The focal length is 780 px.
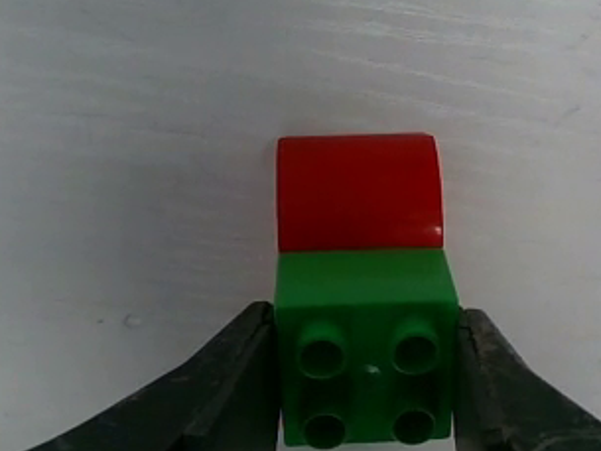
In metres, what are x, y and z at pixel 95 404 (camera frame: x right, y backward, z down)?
(-0.047, -0.186, 0.042)

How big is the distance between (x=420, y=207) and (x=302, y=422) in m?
0.045

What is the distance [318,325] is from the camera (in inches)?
5.17

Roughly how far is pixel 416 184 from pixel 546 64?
0.038m

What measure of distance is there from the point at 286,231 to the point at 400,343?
32 mm

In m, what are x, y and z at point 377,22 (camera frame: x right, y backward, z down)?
(0.015, -0.148, -0.039)

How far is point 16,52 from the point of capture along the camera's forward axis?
0.489 ft

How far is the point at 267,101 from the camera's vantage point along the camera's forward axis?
15.5 cm

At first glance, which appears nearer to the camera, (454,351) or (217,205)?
(454,351)

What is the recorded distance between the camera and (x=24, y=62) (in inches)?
5.91

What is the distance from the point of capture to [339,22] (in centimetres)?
14.8

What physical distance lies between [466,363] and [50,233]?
93mm

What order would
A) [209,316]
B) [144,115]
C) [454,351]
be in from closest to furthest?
1. [454,351]
2. [144,115]
3. [209,316]

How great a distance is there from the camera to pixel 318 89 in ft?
0.504

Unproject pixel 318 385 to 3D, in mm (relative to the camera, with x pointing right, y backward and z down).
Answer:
(3, -137, 28)

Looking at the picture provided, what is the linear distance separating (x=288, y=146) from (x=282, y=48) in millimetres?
19

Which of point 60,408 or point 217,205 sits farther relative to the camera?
point 60,408

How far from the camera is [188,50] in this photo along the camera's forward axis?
0.492ft

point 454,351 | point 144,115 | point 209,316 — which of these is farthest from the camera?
point 209,316

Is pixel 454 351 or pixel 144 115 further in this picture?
pixel 144 115

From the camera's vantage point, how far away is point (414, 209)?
0.479ft

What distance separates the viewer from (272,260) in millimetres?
170

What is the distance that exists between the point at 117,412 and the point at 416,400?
60mm
